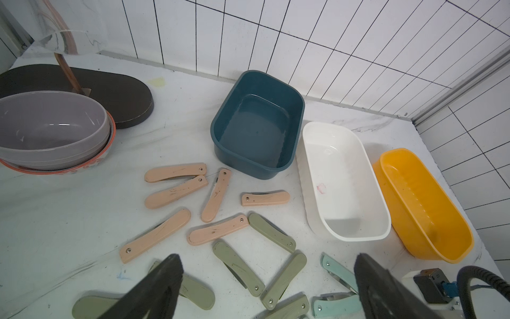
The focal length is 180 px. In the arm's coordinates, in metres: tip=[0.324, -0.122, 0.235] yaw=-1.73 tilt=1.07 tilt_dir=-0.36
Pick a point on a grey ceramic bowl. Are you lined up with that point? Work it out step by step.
Grey ceramic bowl: pixel (54, 124)
Going straight down, the gripper lands at: (214, 276)
Offset right in the image ≈ -0.257 m
Offset up in the image ≈ 0.173 m
Image right, in the arm's axes = (cos(yaw), sin(yaw)) = (cos(-1.73), sin(-1.73)) = (-0.159, -0.987)
Image up, in the arm's axes = (-sin(yaw), cos(yaw)) = (0.987, -0.159)
Move = offset right × image right + offset up × image up = -0.257 × (-0.159, -0.987) + 0.173 × (0.987, -0.159) = (0.212, 0.226) m
Goal = tip + move = (0.324, -0.122) + (0.212, 0.226) = (0.536, 0.104) m
Length of the move = √(0.212² + 0.226²) = 0.310 m
Lined up (within 0.02 m)? 0.310 ≥ 0.02, so no
